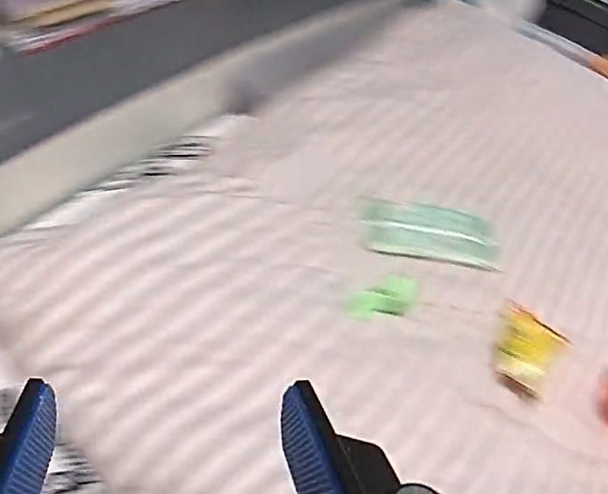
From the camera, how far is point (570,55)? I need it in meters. I'd estimate 1.128 meters.
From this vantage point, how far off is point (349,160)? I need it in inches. I'd say 26.1 inches.
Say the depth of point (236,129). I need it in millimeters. That's 788 millimeters.
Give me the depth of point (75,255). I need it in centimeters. Depth: 43.8 centimeters.
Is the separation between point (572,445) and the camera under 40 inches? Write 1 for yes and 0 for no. 1
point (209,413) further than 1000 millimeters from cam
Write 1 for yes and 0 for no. 0
